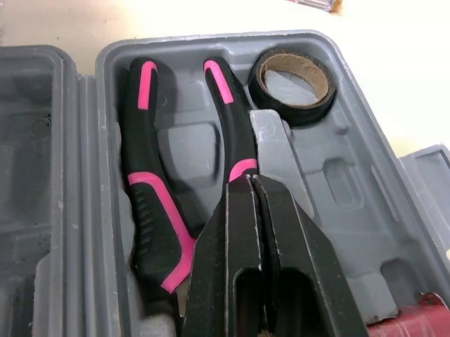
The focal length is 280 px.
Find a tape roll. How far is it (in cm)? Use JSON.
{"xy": [292, 83], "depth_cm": 13.4}
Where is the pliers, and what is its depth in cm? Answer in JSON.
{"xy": [151, 204], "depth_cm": 9.4}
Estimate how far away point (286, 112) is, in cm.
12.5
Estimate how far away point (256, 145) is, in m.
0.113
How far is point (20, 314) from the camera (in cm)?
8.6
